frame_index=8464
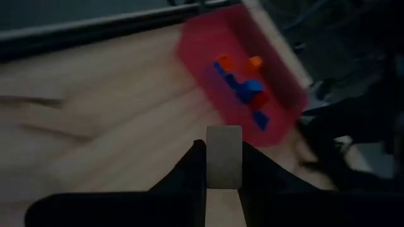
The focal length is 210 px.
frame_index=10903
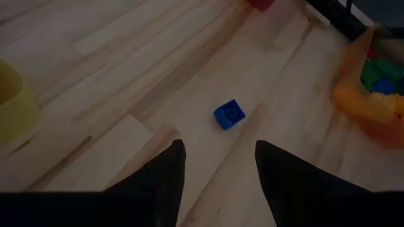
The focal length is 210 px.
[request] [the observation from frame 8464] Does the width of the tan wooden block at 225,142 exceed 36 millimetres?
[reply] No.
